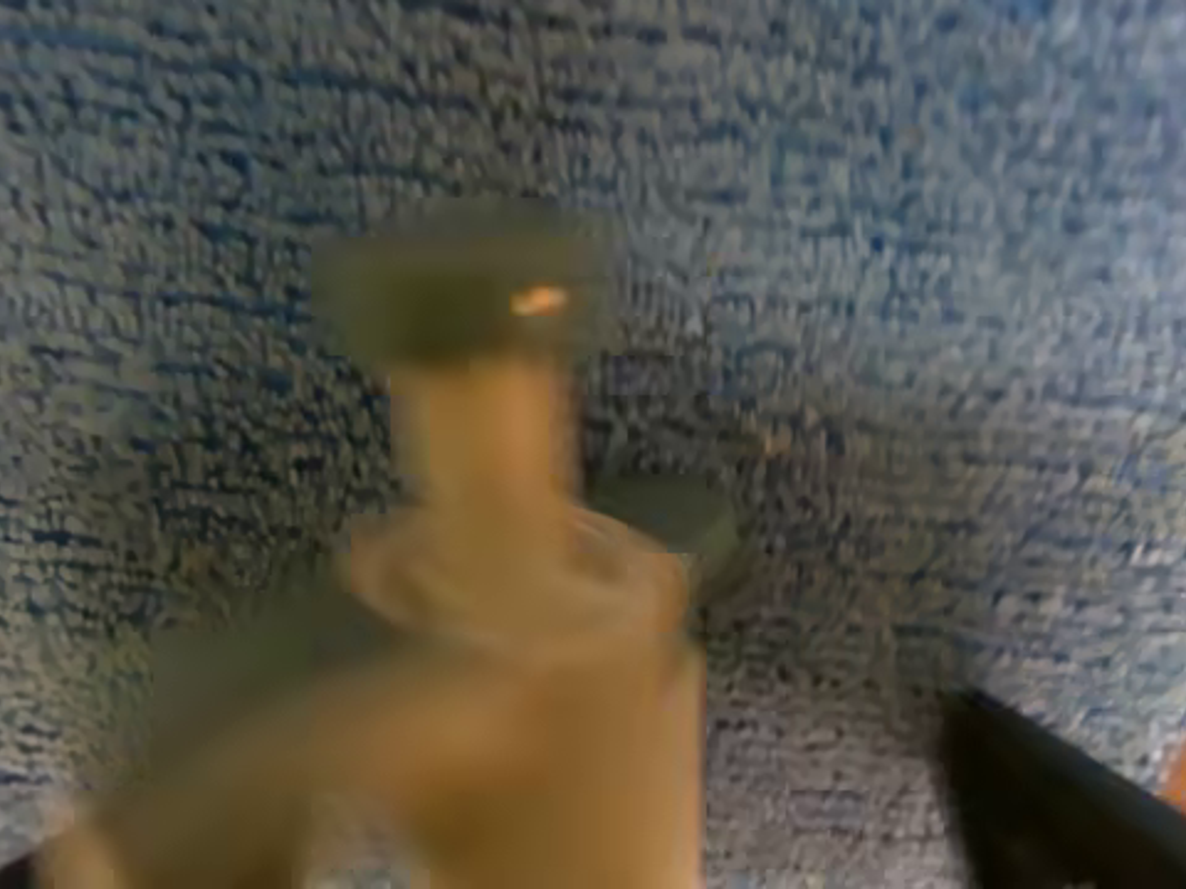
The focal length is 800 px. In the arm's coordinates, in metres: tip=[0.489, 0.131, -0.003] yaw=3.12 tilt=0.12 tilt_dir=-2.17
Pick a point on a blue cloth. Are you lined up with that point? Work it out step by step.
Blue cloth: at (1019, 304)
Spot straight below the gripper: (613, 744)
Error right in the image ≈ 0.039 m
Error up in the image ≈ 0.053 m
Image right, in the arm's axes = (cos(yaw), sin(yaw)) = (cos(3.12), sin(3.12)) = (-1.000, 0.022)
Image up, in the arm's axes = (-sin(yaw), cos(yaw)) = (-0.022, -1.000)
Move = error right × image right + error up × image up = 0.039 × (-1.000, 0.022) + 0.053 × (-0.022, -1.000) = (-0.040, -0.052) m
New position = tip + move = (0.489, 0.131) + (-0.040, -0.052) = (0.449, 0.079) m
Distance to move = √((-0.040)² + (-0.052)²) = 0.066 m
Lined up (within 0.02 m)? 0.066 ≥ 0.02, so no
